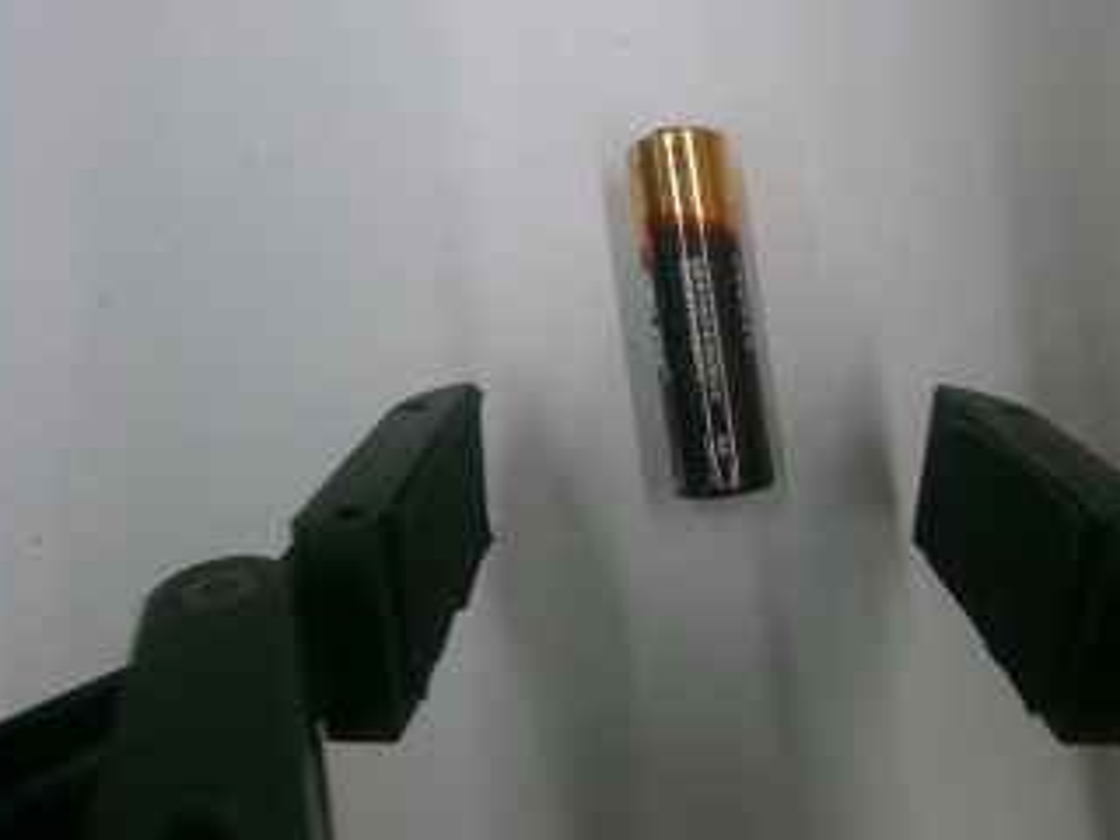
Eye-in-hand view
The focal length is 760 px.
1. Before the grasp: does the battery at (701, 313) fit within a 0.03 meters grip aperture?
yes
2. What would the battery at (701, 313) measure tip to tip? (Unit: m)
0.050 meters
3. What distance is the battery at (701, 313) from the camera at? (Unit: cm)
10.2 centimeters
